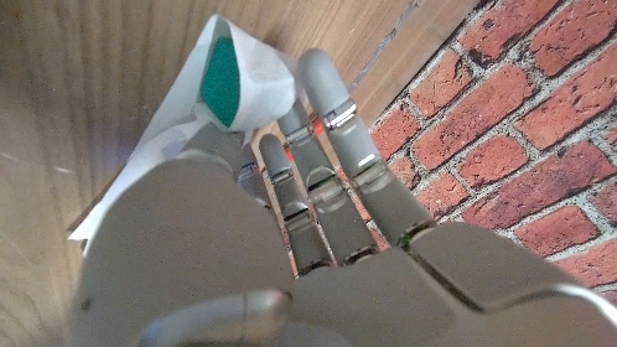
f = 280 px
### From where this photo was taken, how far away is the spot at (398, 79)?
approx. 42.9 centimeters

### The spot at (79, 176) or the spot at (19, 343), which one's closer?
the spot at (79, 176)

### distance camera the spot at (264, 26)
approx. 11.7 centimeters

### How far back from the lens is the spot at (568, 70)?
approx. 42.1 centimeters

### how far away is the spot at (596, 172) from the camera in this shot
approx. 43.5 centimeters

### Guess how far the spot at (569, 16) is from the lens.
approx. 40.8 centimeters

